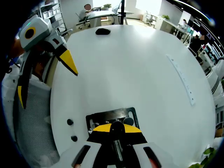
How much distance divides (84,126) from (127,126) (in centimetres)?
14.3

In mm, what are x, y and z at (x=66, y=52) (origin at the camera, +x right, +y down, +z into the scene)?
(-82, -62, 92)

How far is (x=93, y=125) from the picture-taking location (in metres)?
0.139

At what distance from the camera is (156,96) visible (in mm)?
217

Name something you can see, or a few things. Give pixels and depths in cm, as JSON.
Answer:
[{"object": "dark stopper", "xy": [117, 126], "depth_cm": 11.8}]

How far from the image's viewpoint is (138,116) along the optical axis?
194 millimetres

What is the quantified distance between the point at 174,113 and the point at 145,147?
0.780 feet

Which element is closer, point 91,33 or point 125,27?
point 91,33

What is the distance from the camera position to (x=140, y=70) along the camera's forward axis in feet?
0.836

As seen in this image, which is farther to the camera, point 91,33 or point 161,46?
point 91,33

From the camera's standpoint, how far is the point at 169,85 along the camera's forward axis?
23.6 cm

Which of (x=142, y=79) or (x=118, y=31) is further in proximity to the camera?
(x=118, y=31)

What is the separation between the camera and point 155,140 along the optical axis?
16.1 centimetres

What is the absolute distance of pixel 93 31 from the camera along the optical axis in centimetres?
39.5

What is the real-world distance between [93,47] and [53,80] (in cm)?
24.0

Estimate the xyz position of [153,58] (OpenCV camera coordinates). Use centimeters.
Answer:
(17.4, -14.4, 28.9)

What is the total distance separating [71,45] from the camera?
0.330 meters

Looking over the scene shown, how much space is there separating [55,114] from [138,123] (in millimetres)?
272
